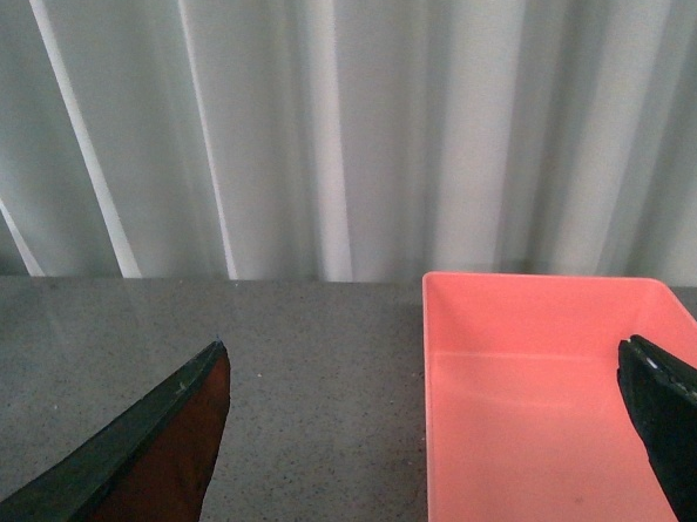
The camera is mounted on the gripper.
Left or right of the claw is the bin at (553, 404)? right
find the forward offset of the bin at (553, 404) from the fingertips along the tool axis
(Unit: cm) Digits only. 24.3
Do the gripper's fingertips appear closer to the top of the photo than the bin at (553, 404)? yes
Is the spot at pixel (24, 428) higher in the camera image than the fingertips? no
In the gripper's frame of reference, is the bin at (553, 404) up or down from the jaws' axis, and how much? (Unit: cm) 29.5 down
